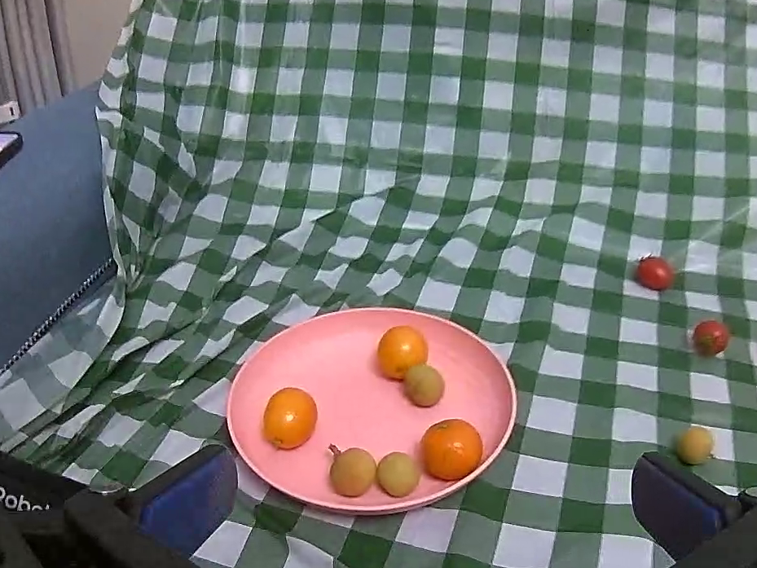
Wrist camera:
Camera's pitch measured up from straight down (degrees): 55 degrees
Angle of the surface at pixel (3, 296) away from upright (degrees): 6 degrees
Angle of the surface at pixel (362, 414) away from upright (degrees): 89 degrees
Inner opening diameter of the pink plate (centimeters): 18.8 cm
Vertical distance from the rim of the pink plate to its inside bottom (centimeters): 1.9 cm
